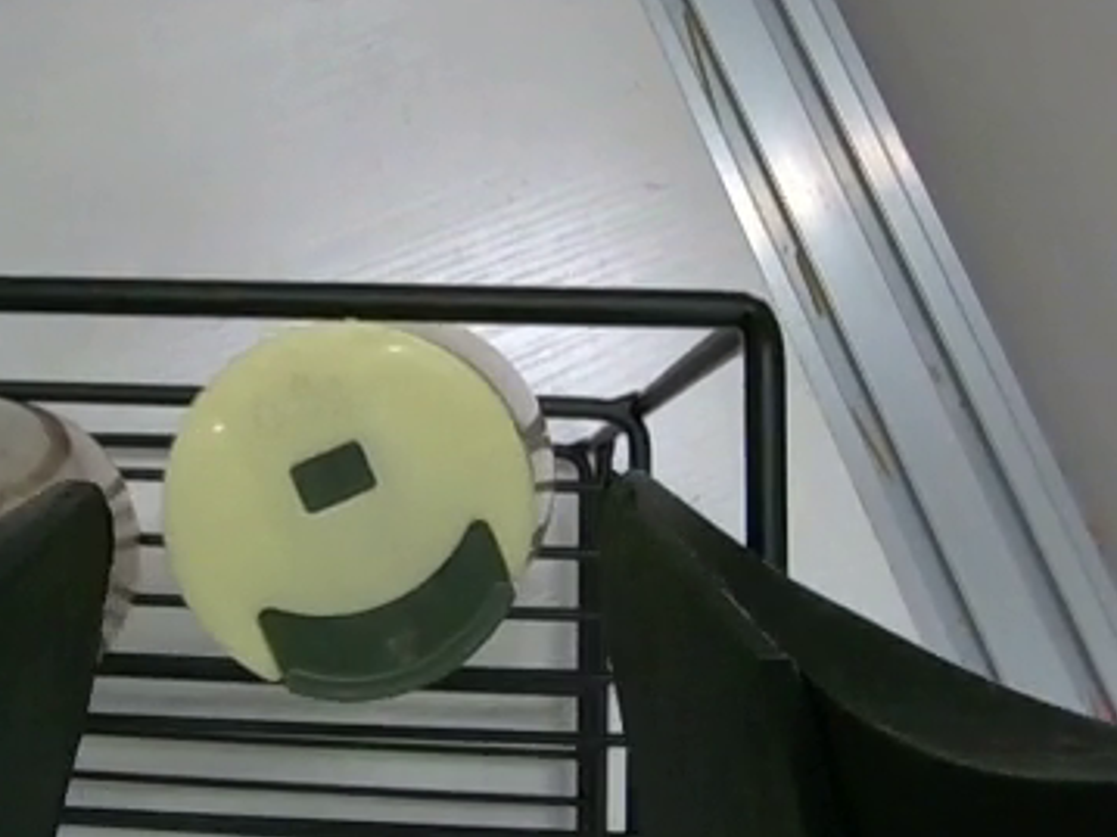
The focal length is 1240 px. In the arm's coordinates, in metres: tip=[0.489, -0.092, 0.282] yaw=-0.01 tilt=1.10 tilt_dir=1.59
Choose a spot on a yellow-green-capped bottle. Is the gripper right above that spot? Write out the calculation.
Yellow-green-capped bottle: pixel (353, 508)
Going straight down, the gripper lands at: (355, 503)
Offset right in the picture ~ 0.000 m
Offset up in the picture ~ 0.000 m
Picture right, in the arm's axes = (cos(yaw), sin(yaw)) = (cos(-0.01), sin(-0.01)) = (1.000, -0.010)
Picture up, in the arm's axes = (-sin(yaw), cos(yaw)) = (0.010, 1.000)
Move = offset right * picture right + offset up * picture up = 0.000 * (1.000, -0.010) + 0.000 * (0.010, 1.000) = (0.000, 0.000) m
Target = tip + move = (0.489, -0.092) + (0.000, 0.000) = (0.489, -0.092) m
Length of the move = sqrt(0.000**2 + 0.000**2) = 0.000 m
Lined up (within 0.02 m)? 0.000 < 0.02, so yes
